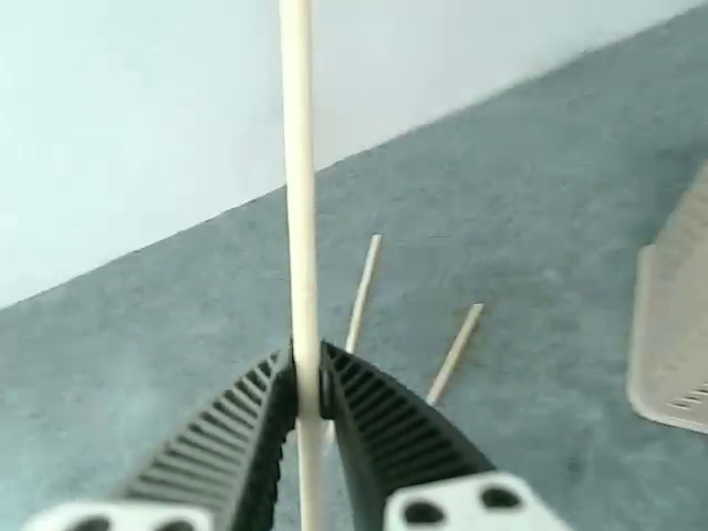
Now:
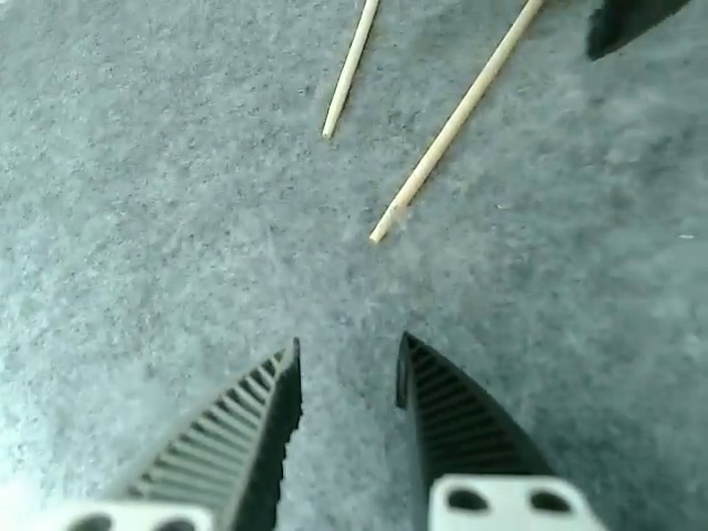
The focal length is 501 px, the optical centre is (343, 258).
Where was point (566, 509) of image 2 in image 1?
on the gripper
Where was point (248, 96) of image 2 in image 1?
hidden
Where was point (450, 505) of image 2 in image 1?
on the gripper
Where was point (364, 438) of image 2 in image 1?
out of view
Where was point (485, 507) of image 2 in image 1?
on the gripper
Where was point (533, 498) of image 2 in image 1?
on the gripper
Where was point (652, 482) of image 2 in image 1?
out of view
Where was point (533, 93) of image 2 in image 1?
hidden
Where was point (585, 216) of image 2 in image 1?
hidden
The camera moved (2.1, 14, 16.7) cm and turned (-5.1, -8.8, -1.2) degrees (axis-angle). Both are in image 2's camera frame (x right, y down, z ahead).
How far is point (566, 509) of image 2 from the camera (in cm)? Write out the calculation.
In image 1: it moves with the camera, so can't triangulate
Depth ~ 7.3 cm
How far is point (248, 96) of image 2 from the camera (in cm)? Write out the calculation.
In image 1: hidden, so can't triangulate
Depth ~ 20.8 cm
